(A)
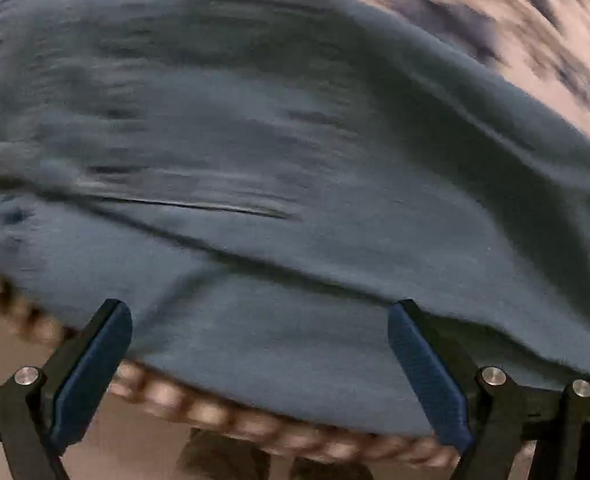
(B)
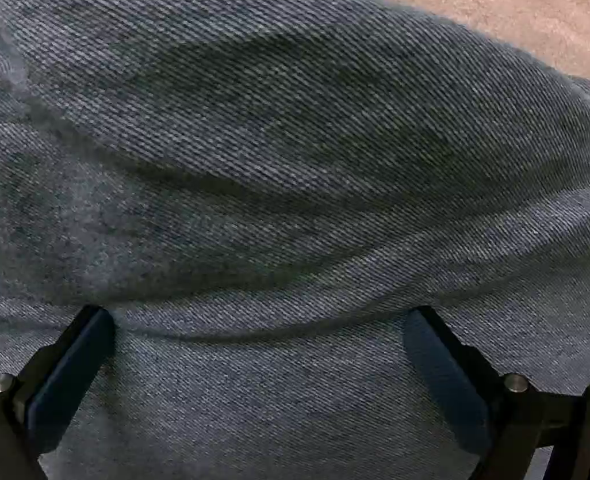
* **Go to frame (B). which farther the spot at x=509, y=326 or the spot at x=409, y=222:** The spot at x=509, y=326.
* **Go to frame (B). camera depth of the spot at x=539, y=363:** 11.0 cm.
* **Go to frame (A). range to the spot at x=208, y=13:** 14.6 cm.
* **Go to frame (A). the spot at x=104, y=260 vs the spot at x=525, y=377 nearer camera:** The spot at x=104, y=260.
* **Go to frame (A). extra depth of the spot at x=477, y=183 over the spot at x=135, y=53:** 2.7 cm.
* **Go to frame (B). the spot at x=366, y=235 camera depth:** 8.1 cm.
